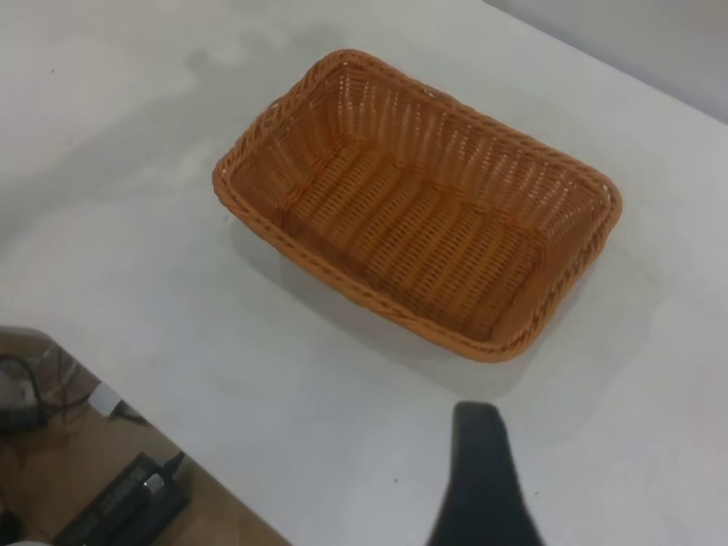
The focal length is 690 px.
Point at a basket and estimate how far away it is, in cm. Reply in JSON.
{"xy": [448, 222], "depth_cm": 63.4}
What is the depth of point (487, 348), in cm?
49.0
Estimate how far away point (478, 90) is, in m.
0.722
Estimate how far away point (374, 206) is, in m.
0.644
